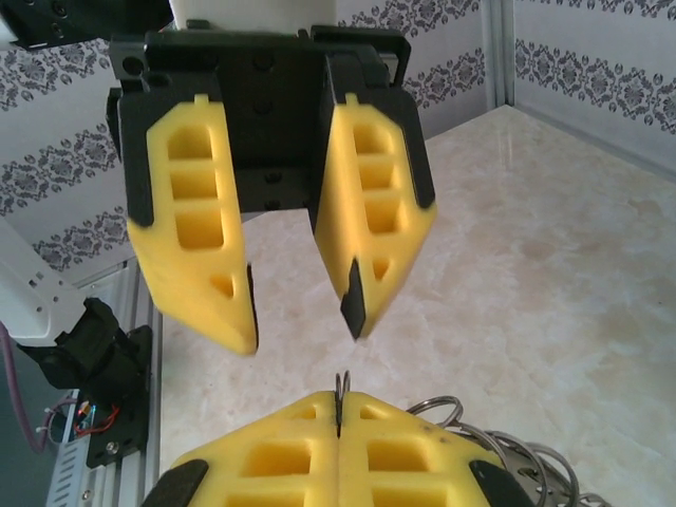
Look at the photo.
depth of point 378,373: 17.8 inches
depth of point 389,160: 4.7 inches
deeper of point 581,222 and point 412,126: point 581,222
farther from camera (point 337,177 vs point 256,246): point 256,246
